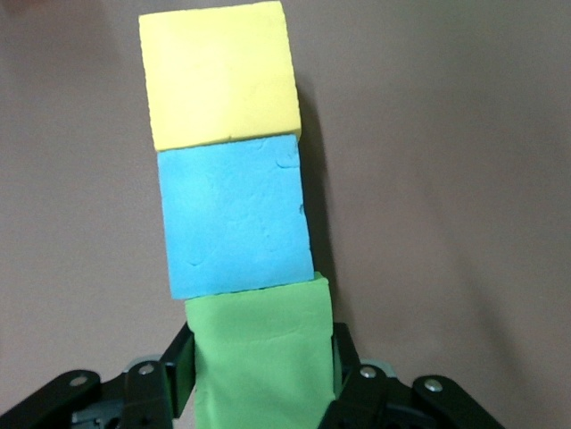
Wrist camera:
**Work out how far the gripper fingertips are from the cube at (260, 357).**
3.0 cm

